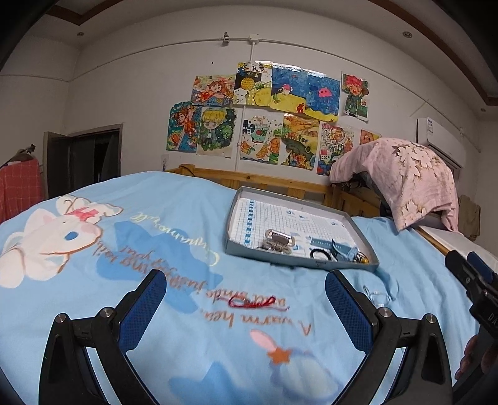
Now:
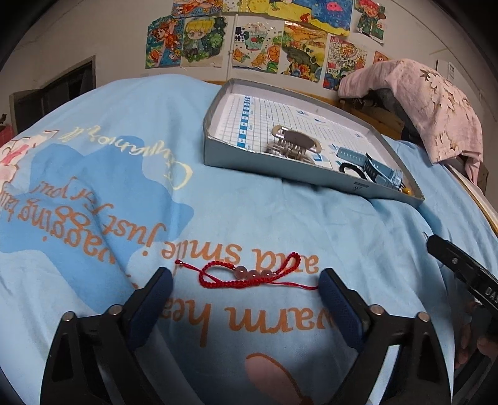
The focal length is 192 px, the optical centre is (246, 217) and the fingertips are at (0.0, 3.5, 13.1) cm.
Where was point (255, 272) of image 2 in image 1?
[254, 302]
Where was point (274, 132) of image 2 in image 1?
[266, 234]
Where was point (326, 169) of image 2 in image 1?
[298, 256]
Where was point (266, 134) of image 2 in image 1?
[263, 233]
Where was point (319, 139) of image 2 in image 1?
[299, 233]
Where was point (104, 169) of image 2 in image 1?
[169, 248]
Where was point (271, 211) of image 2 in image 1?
[262, 279]
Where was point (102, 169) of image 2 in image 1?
[167, 248]
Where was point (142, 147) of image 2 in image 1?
[187, 238]
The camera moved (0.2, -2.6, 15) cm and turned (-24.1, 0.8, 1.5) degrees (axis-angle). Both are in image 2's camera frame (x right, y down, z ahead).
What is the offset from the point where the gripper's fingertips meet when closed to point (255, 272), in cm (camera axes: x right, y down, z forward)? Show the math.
Same point in image 1: (254, 302)
Lens distortion: too large to triangulate
Estimated depth ≈ 11.4 cm
Right of the camera = (x - centre x) · depth / focal length = (255 - 246) · 11.4 / 192 = 0.5 cm
Down from the camera = (y - centre y) · depth / focal length = (272 - 217) · 11.4 / 192 = 3.3 cm
From the fingertips = (right, down, depth) - fingertips = (0.5, 3.3, 11.4) - (0.0, 3.5, 13.1) = (0.5, -0.2, -1.7) cm
Would closing now pinch that exact spot? yes
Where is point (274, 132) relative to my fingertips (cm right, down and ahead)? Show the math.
Same point in image 1: (266, 234)
Lens distortion: too large to triangulate
Estimated depth ≈ 21.0 cm
Right of the camera ≈ 3.3 cm
Down from the camera ≈ -10.1 cm
From the fingertips = (right, down, depth) - fingertips = (3.3, -10.1, 21.0) - (0.0, 3.5, 13.1) = (3.3, -13.6, 7.9) cm
Would closing now pinch that exact spot? no
